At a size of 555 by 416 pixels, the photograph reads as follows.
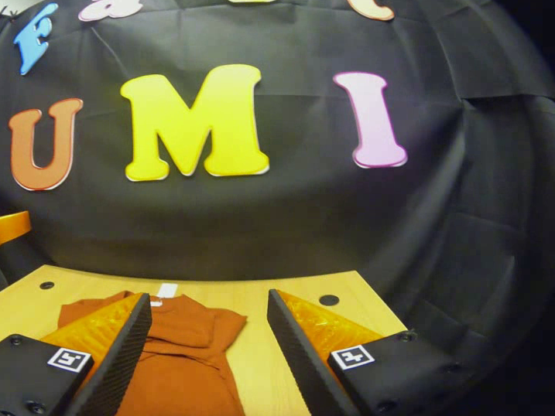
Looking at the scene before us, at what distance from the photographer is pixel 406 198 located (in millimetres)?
702

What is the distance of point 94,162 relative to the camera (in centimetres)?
53.1

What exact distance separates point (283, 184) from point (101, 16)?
84.5cm

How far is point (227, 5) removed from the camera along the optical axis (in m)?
0.497

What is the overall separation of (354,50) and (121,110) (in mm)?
698

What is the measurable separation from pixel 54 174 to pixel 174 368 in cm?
67.4

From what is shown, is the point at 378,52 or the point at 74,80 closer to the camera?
the point at 74,80

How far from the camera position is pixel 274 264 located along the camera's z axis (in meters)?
0.722

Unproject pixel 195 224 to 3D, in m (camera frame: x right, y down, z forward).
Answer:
(-0.207, 0.050, 0.613)

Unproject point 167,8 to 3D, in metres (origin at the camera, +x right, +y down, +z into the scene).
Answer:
(-0.269, -0.684, 0.465)

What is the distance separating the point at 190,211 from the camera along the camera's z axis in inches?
23.43

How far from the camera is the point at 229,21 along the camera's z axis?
510 mm

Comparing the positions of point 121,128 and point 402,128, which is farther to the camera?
point 402,128

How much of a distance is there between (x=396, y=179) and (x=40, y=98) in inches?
44.51

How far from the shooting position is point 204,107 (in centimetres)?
54.0

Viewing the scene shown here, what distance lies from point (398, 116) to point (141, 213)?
0.782 metres

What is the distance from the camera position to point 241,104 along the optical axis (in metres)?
0.552

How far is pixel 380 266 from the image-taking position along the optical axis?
2.541 ft

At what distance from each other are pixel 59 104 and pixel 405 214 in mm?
1127

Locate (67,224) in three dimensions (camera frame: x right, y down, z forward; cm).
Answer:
(-61.2, 6.9, 55.0)
